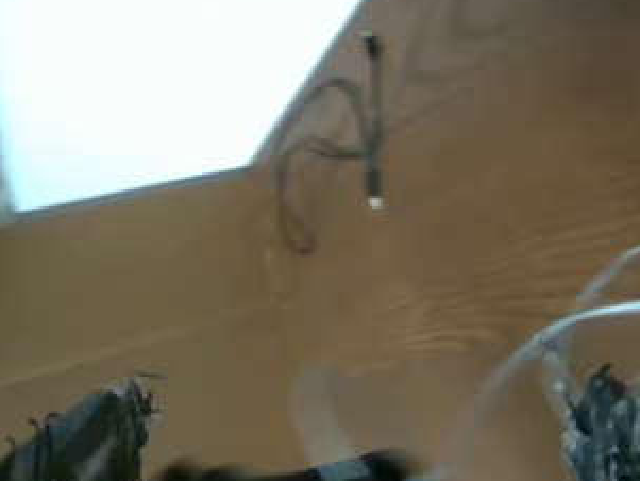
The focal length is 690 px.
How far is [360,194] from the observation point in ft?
2.540

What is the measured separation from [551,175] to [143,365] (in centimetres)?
68.0

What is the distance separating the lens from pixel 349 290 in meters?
0.858

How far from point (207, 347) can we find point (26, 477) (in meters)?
0.971

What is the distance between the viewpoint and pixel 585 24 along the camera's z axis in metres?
0.432

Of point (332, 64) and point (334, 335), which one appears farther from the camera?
point (334, 335)

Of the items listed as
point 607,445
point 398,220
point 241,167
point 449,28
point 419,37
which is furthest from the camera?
point 241,167

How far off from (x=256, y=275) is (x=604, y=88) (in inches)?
28.41

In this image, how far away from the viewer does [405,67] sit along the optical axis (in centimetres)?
63.2

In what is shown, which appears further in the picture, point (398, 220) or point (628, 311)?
point (398, 220)

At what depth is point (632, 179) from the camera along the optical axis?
431mm

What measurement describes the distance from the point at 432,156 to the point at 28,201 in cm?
59.1

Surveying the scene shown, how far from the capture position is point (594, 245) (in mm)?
475

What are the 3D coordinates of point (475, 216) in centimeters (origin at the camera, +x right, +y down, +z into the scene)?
(13.3, -2.1, 58.9)

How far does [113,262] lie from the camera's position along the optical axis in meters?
1.006

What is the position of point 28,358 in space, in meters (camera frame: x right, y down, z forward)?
(-0.389, 0.156, 0.937)

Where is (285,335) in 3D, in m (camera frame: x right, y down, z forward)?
(-0.052, 0.144, 1.075)

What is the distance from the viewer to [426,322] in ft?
2.323

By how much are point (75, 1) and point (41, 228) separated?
519 millimetres

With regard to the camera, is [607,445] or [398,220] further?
[398,220]

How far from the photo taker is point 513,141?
523 millimetres

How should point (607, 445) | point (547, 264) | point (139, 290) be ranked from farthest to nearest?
point (139, 290)
point (547, 264)
point (607, 445)

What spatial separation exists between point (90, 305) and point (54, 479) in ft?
3.137
